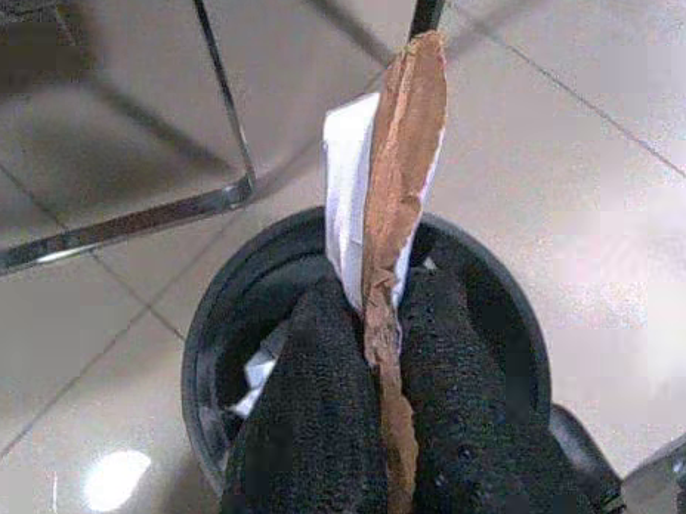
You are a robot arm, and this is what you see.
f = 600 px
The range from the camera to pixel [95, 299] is 63.0 cm.
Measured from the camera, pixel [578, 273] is 69.3 cm away.
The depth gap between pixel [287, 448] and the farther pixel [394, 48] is 67.5 cm.
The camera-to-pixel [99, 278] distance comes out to 63.5 cm.
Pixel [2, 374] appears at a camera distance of 60.4 cm.
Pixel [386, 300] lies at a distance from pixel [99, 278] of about 61.8 cm.
